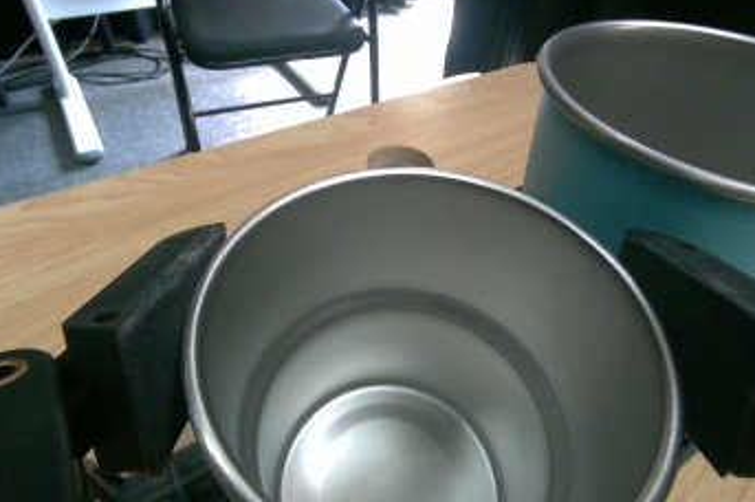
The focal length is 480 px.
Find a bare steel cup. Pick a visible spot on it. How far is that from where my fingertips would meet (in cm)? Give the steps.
Where the fingertips would meet: pixel (417, 269), depth ≈ 11.4 cm
Bare steel cup: pixel (395, 415), depth ≈ 11.6 cm
Ahead = object depth − fingertip depth = 11.6 − 11.4 = 0.2 cm
Right of the fingertips ≈ -0.5 cm
Down from the fingertips ≈ 3.6 cm
Distance = √(ahead² + right² + down²) = √(0.2² + (-0.5)² + 3.6²) = 3.6 cm
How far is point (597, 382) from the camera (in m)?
0.083
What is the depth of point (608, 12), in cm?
133.2
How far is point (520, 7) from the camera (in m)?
1.306
